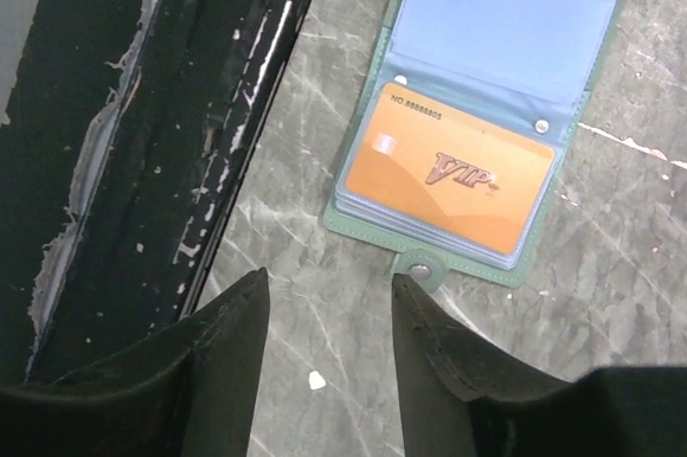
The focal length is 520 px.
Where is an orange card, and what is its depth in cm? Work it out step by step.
Location: (443, 165)
Edge pixels: (365, 134), (534, 203)
Size in the image = √((534 − 365)² + (203 − 134)²) = 183 px
Physical size ≈ 8.6 cm
Distance = focal length × physical size ÷ size in the image = 520 × 8.6 ÷ 183 = 24.4 cm
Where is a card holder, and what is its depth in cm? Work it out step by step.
Location: (502, 10)
Edge pixels: (369, 72), (571, 136)
Size in the image = √((571 − 369)² + (136 − 72)²) = 212 px
Physical size ≈ 10.2 cm
Distance = focal length × physical size ÷ size in the image = 520 × 10.2 ÷ 212 = 25.0 cm
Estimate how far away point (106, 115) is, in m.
0.254
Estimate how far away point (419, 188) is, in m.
0.243
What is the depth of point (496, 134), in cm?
23.9
